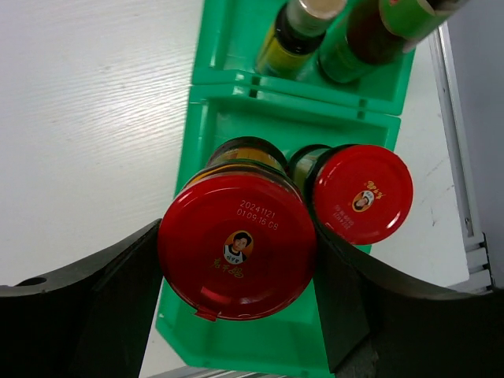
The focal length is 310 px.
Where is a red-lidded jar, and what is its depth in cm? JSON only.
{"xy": [237, 244], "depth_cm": 12.3}
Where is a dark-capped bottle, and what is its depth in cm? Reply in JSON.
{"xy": [380, 31], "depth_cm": 19.9}
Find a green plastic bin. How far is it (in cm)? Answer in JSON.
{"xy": [235, 25], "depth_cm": 30.1}
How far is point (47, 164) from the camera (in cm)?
31.0
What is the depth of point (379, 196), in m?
0.198
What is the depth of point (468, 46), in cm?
34.3
